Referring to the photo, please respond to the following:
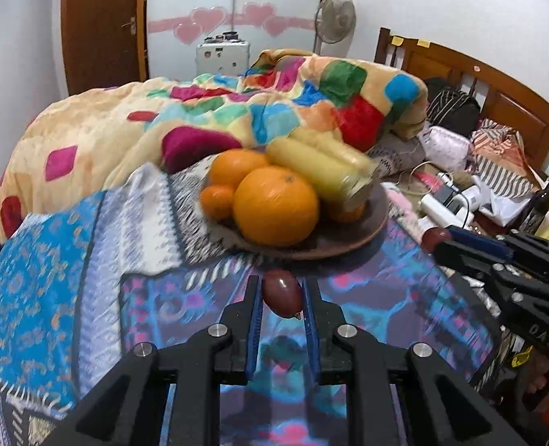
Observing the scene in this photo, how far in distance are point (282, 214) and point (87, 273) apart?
18.7 cm

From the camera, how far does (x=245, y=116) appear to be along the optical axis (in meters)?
0.514

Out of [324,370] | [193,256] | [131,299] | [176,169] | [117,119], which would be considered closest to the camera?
[324,370]

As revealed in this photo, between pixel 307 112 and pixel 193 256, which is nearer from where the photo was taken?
pixel 193 256

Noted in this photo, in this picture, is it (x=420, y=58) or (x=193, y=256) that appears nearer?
(x=193, y=256)

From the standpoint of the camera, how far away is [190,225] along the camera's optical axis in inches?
9.08

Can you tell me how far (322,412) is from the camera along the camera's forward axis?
4.48 inches

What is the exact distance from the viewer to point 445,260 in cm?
13.3

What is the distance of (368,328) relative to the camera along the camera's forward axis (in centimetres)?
16.0

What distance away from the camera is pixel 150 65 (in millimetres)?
1461

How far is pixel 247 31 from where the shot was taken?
5.061 ft

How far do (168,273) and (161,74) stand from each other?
1.997 m

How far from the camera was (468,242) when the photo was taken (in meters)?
0.138

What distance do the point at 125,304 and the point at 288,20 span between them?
2256mm

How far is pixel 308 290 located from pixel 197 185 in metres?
0.218

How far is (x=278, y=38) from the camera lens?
1.663m

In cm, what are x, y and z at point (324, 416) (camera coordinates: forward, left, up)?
(11.1, -2.8, -11.5)

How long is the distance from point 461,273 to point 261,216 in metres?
0.140

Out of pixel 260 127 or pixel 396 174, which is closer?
pixel 260 127

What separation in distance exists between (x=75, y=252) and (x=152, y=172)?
15.1 cm

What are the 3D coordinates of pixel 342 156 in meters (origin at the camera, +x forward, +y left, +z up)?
(0.224, -0.065, 0.063)

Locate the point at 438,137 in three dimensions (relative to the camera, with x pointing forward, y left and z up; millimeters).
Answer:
(728, -601, 314)

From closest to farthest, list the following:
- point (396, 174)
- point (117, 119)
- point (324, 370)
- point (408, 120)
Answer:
point (324, 370), point (117, 119), point (408, 120), point (396, 174)
